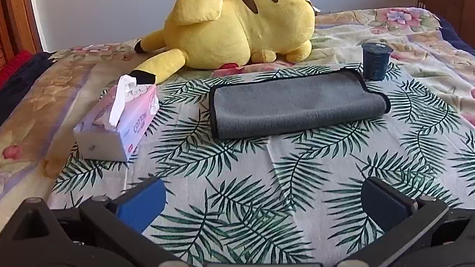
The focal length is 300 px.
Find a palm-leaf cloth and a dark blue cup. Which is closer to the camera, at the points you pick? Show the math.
Palm-leaf cloth: at (263, 178), depth ≈ 35.6 cm
Dark blue cup: at (376, 60), depth ≈ 55.7 cm
Depths: 35.6 < 55.7
Answer: palm-leaf cloth
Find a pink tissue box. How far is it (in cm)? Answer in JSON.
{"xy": [120, 123], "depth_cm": 37.8}
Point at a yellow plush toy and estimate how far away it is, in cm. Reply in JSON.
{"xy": [238, 23], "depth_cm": 67.6}
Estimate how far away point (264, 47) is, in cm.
70.9
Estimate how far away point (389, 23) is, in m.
0.948
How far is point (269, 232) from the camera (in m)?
0.283
